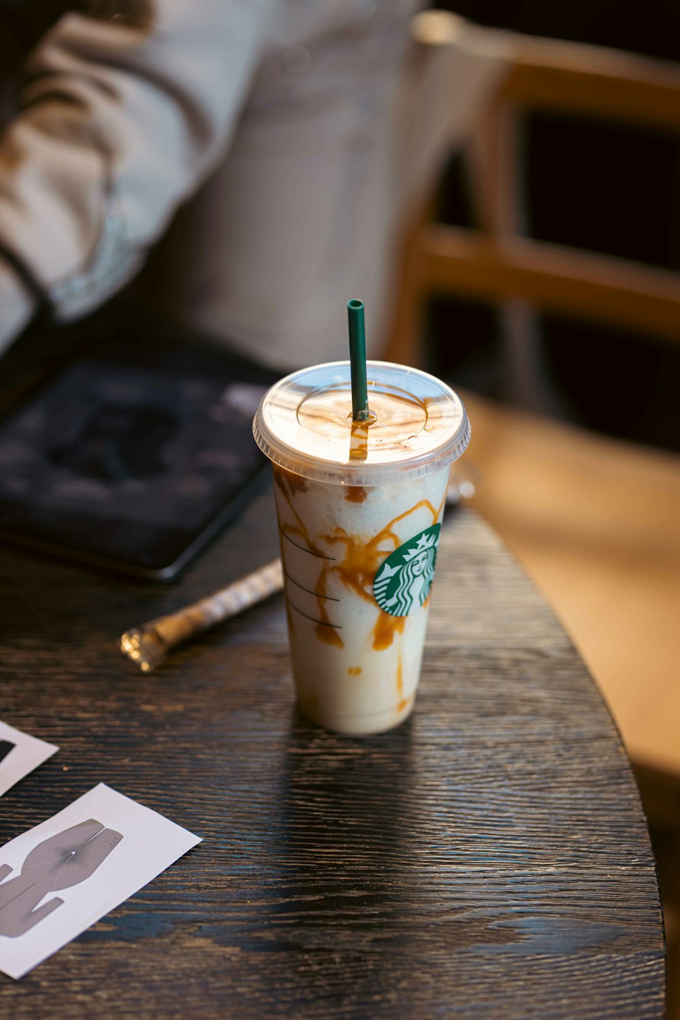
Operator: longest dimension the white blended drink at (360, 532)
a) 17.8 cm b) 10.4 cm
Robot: a) 17.8 cm
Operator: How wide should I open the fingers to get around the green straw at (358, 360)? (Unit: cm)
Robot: 0.7 cm.
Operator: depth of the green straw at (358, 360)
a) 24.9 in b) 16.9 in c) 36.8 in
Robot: a) 24.9 in
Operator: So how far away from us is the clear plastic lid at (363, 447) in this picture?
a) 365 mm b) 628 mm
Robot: b) 628 mm
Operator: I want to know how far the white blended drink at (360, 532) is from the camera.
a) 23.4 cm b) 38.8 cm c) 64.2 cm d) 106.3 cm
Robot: c) 64.2 cm
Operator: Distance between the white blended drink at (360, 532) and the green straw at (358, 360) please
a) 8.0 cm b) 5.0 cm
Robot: a) 8.0 cm
